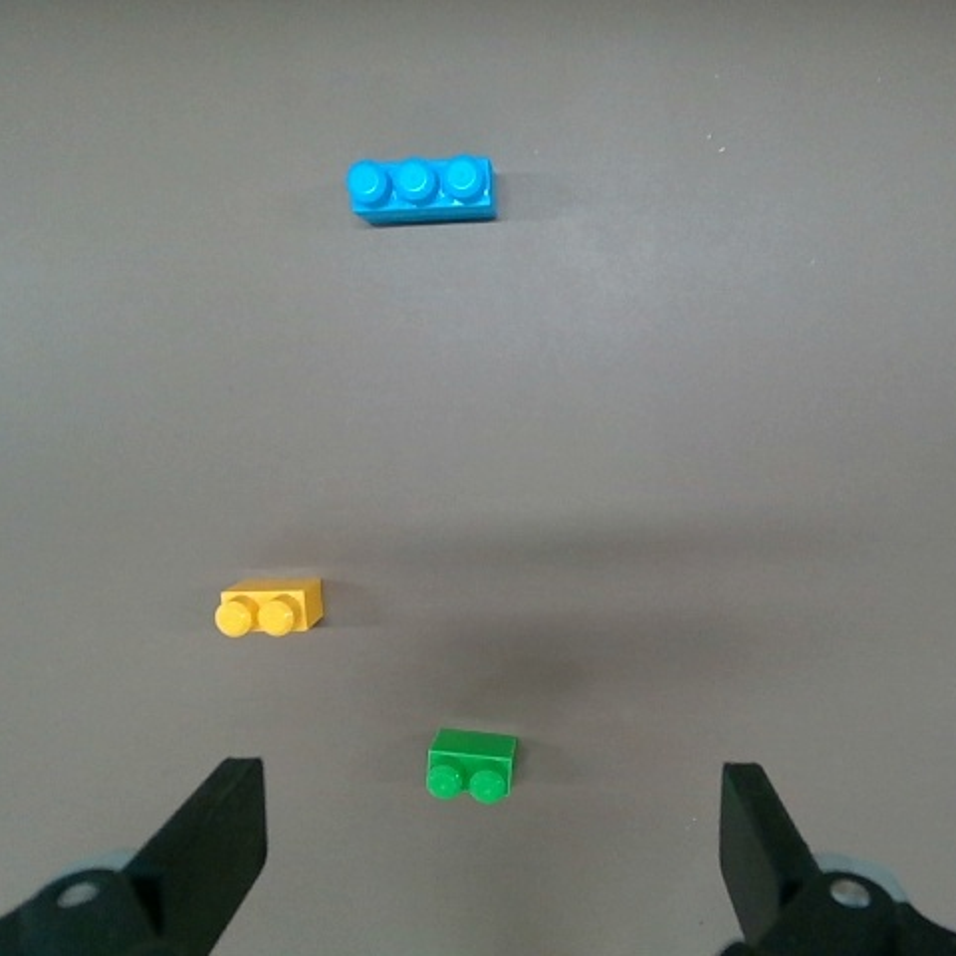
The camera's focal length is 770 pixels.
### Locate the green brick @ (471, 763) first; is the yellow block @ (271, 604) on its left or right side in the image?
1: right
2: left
2

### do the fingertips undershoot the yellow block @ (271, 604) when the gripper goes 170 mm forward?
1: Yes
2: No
1

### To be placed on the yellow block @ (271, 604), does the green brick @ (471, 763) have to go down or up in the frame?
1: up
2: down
1

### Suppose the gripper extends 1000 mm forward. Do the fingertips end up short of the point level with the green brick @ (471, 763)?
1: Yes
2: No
2

